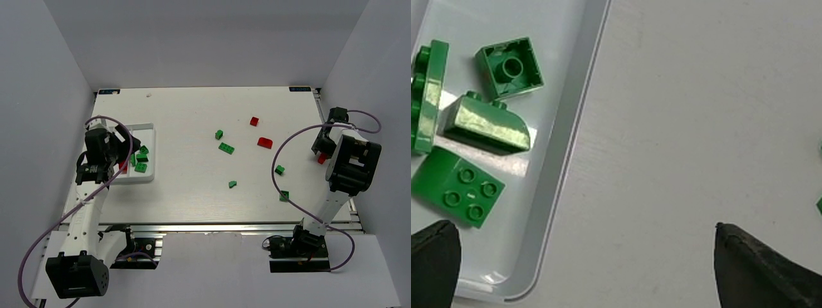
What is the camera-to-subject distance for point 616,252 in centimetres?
36.8

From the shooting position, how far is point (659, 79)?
39.5cm

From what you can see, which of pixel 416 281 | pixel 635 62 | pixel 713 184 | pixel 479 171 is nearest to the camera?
pixel 416 281

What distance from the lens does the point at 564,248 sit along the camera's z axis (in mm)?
347

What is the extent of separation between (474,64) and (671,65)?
0.160 meters

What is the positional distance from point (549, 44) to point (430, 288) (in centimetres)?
25.0

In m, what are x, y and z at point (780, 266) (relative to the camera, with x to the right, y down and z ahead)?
(0.035, 0.024, 0.106)

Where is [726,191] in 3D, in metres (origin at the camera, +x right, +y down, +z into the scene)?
(0.093, 0.032, 0.423)

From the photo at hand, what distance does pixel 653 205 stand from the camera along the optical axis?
38.5 cm

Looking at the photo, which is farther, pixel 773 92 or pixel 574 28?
pixel 773 92

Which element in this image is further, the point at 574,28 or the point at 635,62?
the point at 635,62

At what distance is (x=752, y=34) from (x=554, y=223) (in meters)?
0.248

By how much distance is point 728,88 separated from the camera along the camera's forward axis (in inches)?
16.92

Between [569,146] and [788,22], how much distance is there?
270 millimetres

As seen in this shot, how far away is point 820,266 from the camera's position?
0.478 m

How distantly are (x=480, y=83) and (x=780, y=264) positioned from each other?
256mm

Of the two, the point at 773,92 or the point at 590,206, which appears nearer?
the point at 590,206

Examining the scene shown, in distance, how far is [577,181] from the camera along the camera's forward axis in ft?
1.165

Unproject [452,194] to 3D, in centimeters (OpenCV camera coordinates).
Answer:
(-9.7, 2.4, 29.0)

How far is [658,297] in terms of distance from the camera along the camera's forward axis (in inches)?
15.10

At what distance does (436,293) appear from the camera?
0.127 m

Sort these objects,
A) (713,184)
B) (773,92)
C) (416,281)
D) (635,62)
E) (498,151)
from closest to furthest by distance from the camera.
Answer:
(416,281), (498,151), (635,62), (713,184), (773,92)

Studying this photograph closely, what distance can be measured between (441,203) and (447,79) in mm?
79
